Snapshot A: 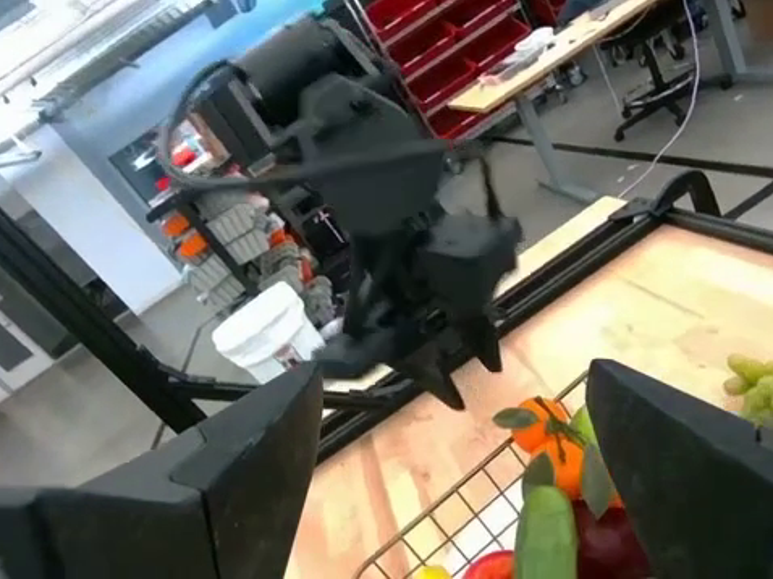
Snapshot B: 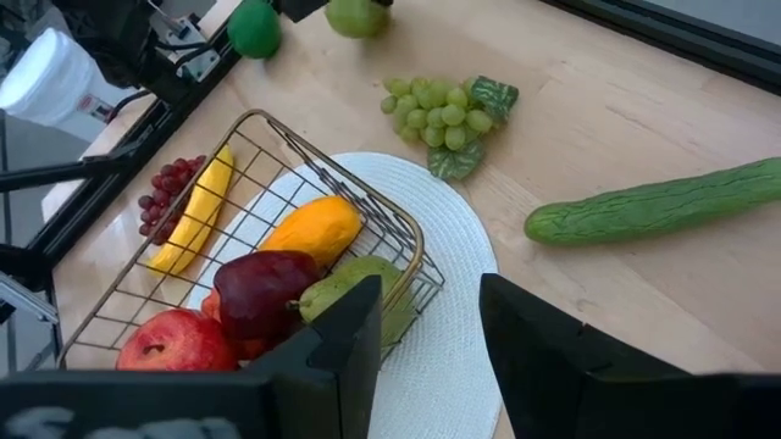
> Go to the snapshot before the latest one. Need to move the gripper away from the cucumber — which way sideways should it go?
Left.
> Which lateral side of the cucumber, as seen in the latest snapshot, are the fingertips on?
Left.
